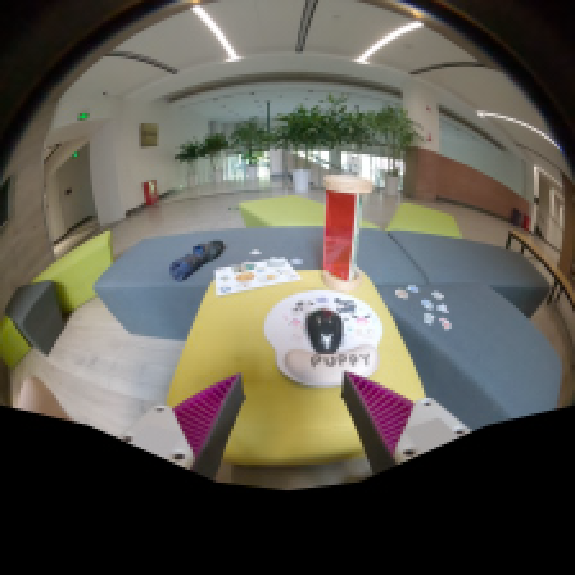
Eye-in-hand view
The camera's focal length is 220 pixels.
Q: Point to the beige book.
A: Can't see any beige book
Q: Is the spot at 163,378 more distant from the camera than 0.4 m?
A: Yes
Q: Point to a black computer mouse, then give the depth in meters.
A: 324,329, 0.37 m
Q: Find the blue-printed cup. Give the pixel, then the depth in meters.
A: No blue-printed cup in view
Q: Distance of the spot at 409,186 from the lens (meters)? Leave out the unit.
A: 4.08
